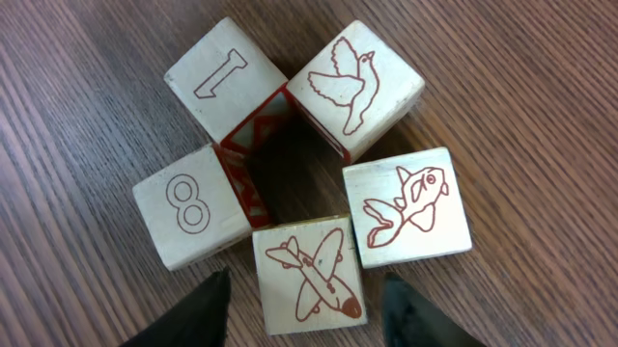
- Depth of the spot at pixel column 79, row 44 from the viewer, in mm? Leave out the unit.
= 140
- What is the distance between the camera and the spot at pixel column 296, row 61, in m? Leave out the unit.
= 0.126
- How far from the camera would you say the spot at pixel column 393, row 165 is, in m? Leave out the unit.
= 0.088
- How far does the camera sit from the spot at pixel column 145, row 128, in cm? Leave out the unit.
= 13.2
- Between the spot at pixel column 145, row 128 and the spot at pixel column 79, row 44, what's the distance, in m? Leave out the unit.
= 0.052
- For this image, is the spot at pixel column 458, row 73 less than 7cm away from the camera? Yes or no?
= No
